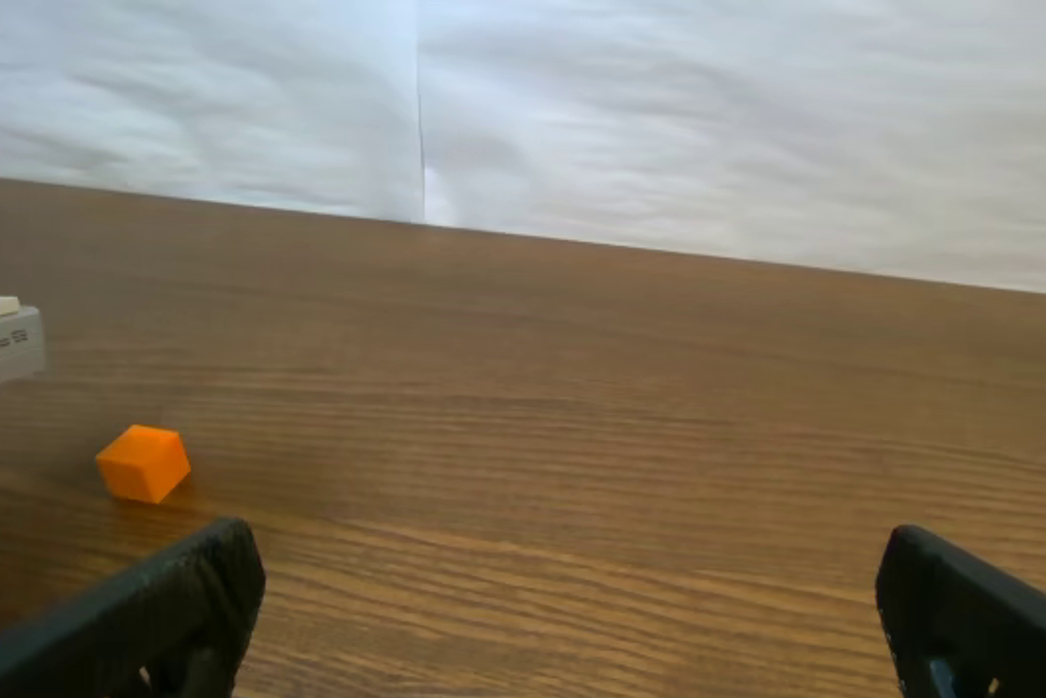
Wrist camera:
Determine whether the orange block is narrower than 6 centimetres. Reply YES or NO. YES
How far from the camera would you say the orange block is (centimeters)? Just the number. 30.9
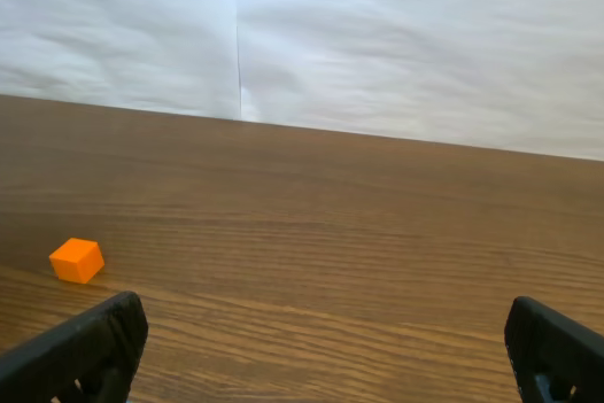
Determine whether the orange cube is narrower than 2 centimetres. Reply YES or NO. NO
How far from the camera would you say the orange cube is (centimeters)? Just the number. 30.8
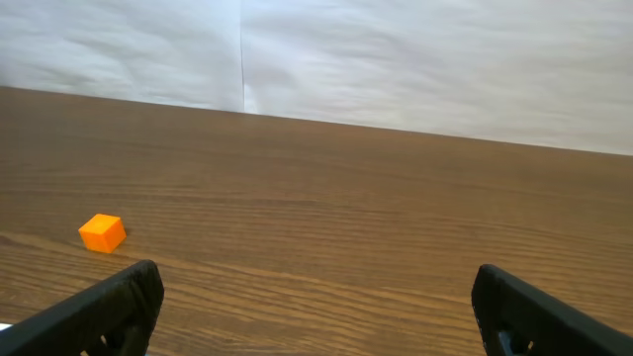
How far from the camera would you say the orange cube is (centimeters)? Just the number. 30.8
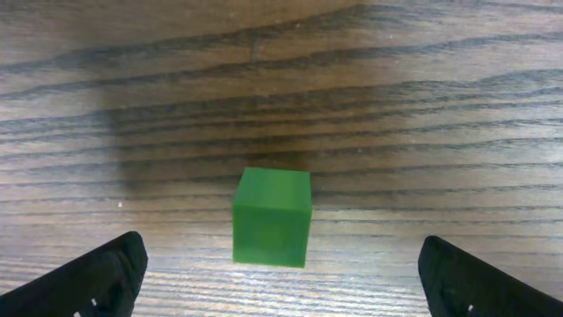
How far from the camera would you say the green cube is (centimeters)? Just the number. 9.3
